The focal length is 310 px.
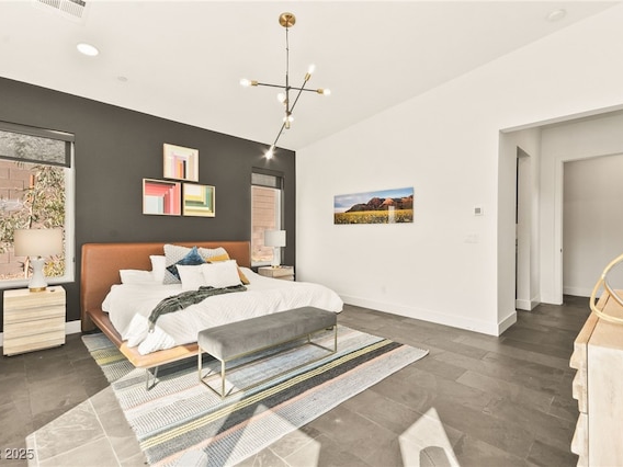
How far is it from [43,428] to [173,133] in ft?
12.8

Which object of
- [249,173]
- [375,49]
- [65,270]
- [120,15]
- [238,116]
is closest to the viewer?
[120,15]

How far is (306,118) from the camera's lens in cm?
492

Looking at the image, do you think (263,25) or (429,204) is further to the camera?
(429,204)

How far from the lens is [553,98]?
3172 millimetres

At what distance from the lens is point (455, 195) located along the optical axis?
4.04 meters

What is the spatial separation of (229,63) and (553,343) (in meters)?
4.71

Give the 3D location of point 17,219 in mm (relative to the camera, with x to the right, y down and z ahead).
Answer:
(-3397, -159, 3751)

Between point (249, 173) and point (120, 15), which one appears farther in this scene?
point (249, 173)

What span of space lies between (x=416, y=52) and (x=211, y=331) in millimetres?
3490

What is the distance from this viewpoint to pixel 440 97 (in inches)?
164

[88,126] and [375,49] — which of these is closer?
[375,49]

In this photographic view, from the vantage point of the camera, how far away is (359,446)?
1.82 m

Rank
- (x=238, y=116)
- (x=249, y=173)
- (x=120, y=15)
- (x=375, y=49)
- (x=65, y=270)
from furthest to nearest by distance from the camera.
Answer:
(x=249, y=173) → (x=238, y=116) → (x=65, y=270) → (x=375, y=49) → (x=120, y=15)

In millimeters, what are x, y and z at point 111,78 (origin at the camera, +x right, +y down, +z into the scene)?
(-2244, -1747, 3611)

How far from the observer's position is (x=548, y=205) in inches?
205

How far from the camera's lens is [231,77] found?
12.1 ft

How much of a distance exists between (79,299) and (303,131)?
4.02m

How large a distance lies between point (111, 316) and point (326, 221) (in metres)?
3.59

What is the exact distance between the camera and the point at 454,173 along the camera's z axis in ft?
13.3

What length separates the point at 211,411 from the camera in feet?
7.20

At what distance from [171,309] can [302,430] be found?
4.79 ft

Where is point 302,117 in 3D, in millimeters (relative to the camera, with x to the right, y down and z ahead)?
(-135, -1796, 4868)
